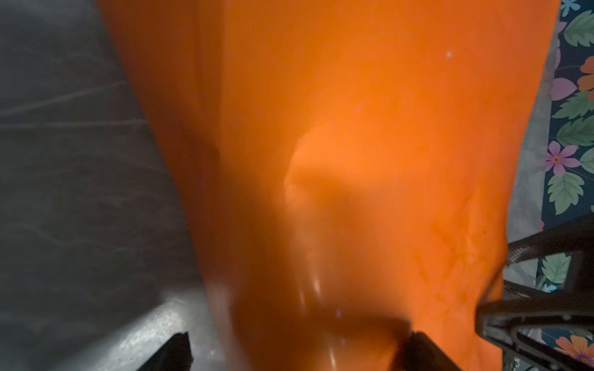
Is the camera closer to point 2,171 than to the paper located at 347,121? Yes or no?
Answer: No.
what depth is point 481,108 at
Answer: 3.4 in.
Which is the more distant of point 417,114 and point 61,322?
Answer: Point 61,322.
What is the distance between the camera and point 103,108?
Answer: 3.7 in.
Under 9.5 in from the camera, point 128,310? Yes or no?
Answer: Yes.
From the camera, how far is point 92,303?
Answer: 3.8 in.
